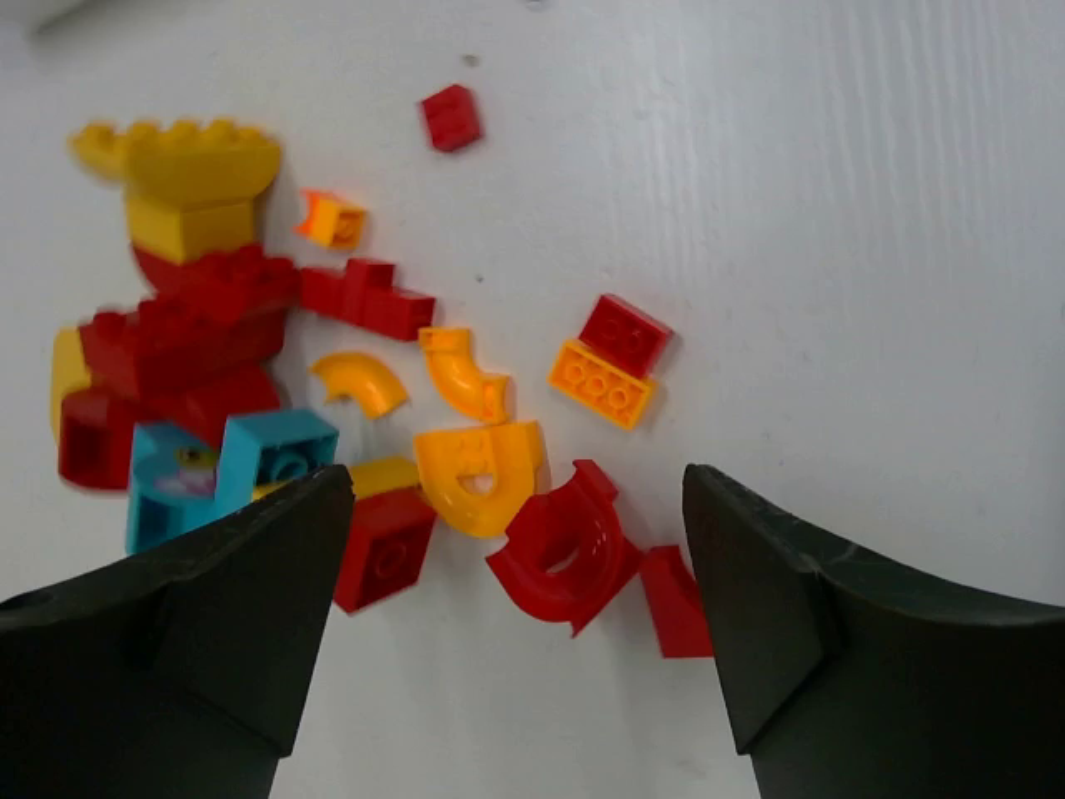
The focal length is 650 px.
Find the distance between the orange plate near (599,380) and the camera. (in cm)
20 centimeters
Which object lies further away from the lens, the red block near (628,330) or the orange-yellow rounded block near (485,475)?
the orange-yellow rounded block
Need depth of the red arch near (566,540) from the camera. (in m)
0.21 meters
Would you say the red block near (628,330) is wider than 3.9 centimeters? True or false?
false
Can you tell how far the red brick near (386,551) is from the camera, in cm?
21 centimeters
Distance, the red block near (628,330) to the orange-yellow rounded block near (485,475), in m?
0.08 meters
